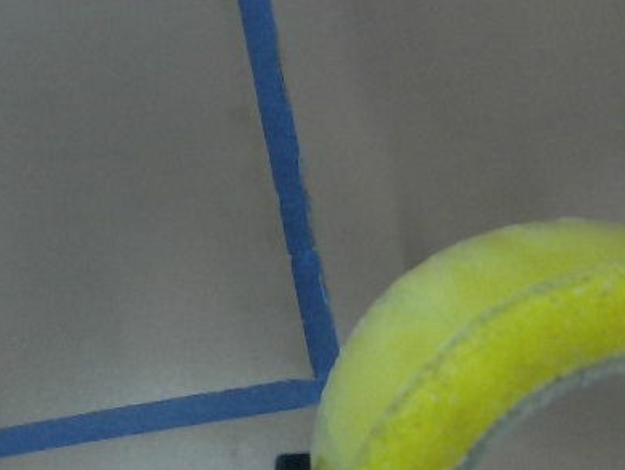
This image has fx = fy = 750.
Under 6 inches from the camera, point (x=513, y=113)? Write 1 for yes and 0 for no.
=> 0
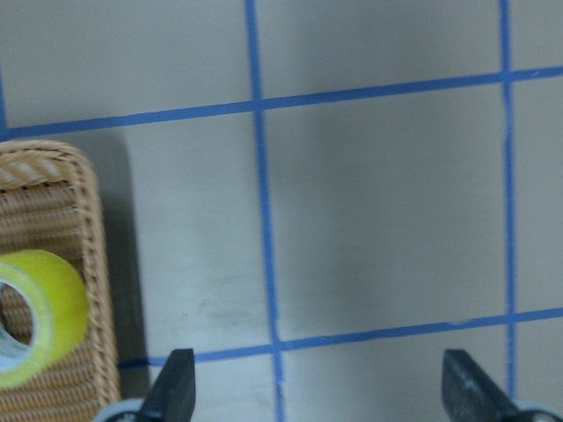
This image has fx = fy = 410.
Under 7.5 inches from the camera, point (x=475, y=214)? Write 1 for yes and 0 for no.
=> 0
